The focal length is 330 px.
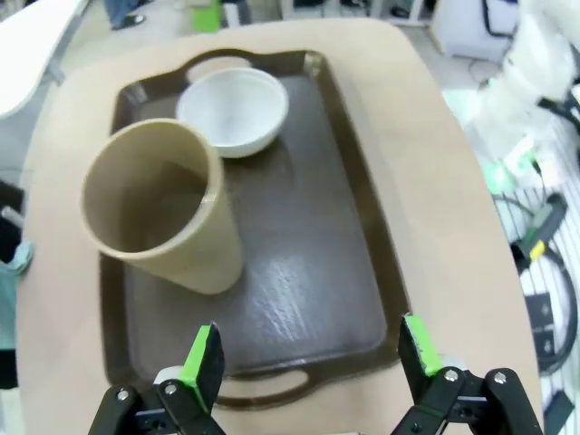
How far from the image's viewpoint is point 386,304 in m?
0.295

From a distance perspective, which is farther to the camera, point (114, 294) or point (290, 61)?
point (290, 61)

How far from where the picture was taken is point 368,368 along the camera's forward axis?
26.2cm

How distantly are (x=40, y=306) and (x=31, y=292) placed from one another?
26 mm

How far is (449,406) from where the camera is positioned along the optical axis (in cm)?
7.5

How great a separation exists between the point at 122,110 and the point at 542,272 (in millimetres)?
716

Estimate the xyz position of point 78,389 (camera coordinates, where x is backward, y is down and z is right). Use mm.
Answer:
(-261, 174, -219)

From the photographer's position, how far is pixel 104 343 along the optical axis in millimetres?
259

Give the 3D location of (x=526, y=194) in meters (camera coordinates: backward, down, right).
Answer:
(-0.512, -0.053, 0.453)

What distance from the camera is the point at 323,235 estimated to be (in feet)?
1.074

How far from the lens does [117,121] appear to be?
14.71 inches

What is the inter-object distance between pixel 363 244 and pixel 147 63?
0.423m

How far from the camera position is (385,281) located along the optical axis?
29.8 cm

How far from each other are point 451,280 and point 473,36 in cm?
199.0

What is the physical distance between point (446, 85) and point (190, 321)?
6.331 feet

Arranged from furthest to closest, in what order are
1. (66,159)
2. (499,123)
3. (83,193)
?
(499,123) > (66,159) > (83,193)

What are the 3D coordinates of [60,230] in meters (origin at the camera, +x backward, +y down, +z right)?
(-0.333, 0.010, -0.278)

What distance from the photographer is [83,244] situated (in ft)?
1.069

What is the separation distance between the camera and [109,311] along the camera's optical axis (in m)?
0.277

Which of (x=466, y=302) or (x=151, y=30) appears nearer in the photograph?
(x=466, y=302)

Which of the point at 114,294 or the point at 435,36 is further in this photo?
the point at 435,36

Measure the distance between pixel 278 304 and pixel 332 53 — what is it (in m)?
0.366

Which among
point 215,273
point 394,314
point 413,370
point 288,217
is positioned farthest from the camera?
point 288,217
